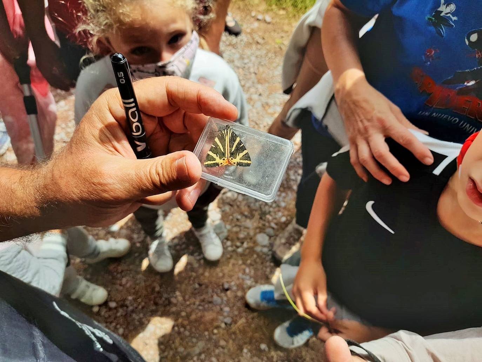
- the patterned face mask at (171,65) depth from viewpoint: 59.6 cm.
